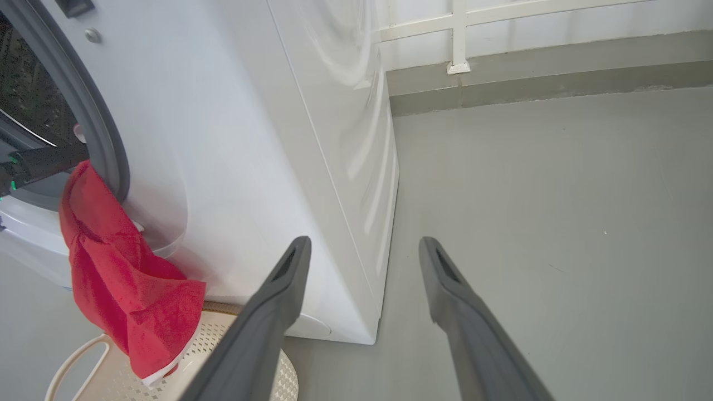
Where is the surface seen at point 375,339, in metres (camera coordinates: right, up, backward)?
(0.027, -0.198, -0.389)

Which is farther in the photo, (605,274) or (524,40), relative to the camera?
(524,40)

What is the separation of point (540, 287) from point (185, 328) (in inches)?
19.64

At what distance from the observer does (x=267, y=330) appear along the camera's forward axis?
6.4 cm

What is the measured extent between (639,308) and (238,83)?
56.1 centimetres

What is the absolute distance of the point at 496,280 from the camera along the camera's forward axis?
17.79 inches

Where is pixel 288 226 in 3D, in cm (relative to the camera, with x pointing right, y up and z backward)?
(-5.6, -2.1, -22.3)

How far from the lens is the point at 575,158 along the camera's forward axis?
2.000 ft

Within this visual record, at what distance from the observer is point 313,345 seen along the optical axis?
44.2cm

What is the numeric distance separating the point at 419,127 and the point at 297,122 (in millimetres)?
709

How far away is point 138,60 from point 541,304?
1.751 feet

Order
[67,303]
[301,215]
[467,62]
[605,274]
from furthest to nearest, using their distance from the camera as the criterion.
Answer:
1. [467,62]
2. [67,303]
3. [605,274]
4. [301,215]

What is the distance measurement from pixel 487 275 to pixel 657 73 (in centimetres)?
81.5

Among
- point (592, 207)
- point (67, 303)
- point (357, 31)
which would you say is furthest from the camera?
point (67, 303)

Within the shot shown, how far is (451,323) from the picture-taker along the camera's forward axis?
0.074 m

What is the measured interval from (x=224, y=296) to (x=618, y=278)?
584 mm

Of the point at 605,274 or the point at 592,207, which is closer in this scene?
the point at 605,274

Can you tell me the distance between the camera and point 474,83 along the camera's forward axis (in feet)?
2.695

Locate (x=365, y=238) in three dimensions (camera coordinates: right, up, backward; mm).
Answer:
(12, -48, -352)

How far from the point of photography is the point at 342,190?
0.899 ft

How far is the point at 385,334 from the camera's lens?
0.429 meters

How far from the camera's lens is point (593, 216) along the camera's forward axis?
1.619 ft
